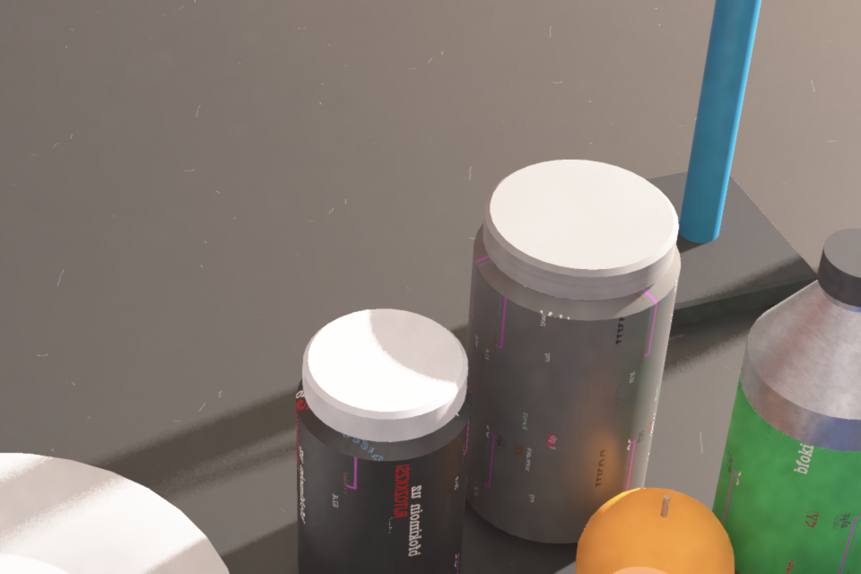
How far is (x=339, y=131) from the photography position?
95.5cm

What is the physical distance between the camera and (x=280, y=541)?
71.7 centimetres

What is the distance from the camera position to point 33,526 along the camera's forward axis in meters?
0.707

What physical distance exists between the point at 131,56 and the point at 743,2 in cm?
39.0

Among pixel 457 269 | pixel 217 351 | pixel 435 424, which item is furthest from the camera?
pixel 457 269

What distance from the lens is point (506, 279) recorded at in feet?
2.129

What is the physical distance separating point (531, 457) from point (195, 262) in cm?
24.7

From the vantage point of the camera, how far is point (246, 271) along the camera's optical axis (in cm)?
85.6

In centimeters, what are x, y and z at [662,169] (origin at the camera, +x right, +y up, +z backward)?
(12.6, 6.4, -93.8)

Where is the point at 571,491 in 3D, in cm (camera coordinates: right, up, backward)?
(5.7, -8.3, -69.6)

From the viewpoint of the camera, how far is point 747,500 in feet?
2.203

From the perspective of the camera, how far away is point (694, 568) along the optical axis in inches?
25.54

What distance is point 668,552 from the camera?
649mm

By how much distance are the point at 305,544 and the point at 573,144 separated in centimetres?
35.9

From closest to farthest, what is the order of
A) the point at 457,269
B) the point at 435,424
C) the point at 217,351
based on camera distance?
the point at 435,424 < the point at 217,351 < the point at 457,269

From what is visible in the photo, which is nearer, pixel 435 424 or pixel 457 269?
pixel 435 424

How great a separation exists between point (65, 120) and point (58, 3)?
0.130 metres

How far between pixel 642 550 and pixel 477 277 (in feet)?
0.396

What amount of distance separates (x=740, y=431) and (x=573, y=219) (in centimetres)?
10.5

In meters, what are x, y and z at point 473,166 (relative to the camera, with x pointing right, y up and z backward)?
(0.023, 0.065, -0.934)

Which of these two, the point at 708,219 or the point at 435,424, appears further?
the point at 708,219

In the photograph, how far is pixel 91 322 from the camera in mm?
821

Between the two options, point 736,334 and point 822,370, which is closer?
point 822,370
